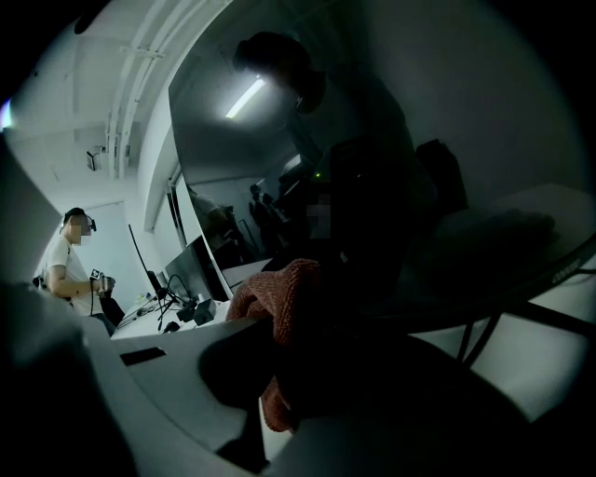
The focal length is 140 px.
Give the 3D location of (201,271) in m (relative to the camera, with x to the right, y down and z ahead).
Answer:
(-0.350, 0.121, 0.472)

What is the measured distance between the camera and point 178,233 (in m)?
1.11

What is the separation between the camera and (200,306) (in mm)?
337

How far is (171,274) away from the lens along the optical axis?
0.75 metres

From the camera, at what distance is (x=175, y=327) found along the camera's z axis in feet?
1.00

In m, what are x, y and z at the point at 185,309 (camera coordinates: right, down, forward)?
(-0.345, 0.224, 0.357)

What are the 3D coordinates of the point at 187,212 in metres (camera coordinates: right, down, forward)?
(-0.854, -0.215, 0.965)

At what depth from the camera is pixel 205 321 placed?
30.1cm

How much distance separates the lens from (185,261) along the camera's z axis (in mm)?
517

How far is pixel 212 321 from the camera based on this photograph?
0.32 m

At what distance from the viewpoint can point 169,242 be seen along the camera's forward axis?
133.2 cm

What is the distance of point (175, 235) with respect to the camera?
115.4 cm
